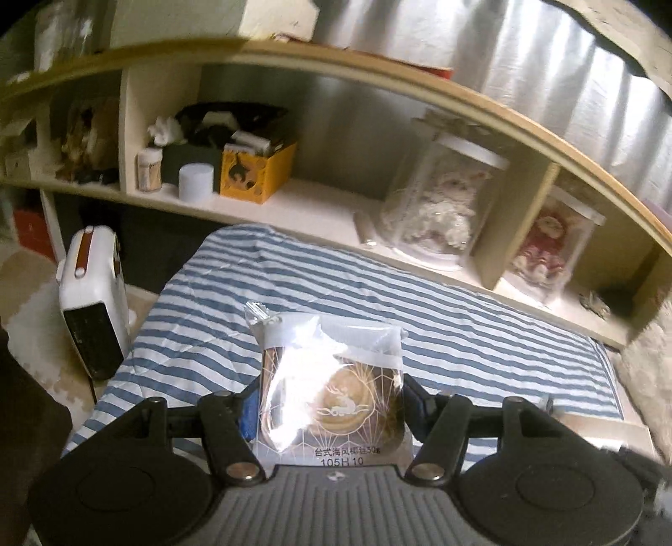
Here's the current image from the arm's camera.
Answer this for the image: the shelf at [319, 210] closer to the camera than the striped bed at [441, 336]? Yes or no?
No

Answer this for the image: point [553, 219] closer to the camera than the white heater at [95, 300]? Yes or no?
No

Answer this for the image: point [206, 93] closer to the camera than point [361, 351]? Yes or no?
No

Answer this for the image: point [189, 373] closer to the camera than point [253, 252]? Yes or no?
Yes

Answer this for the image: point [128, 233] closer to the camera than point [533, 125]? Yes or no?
No

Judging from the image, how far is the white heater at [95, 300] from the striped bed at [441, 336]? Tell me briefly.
Estimated: 48.3 cm.

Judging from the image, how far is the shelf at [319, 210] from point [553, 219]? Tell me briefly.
About 46.2 cm, straight-line.

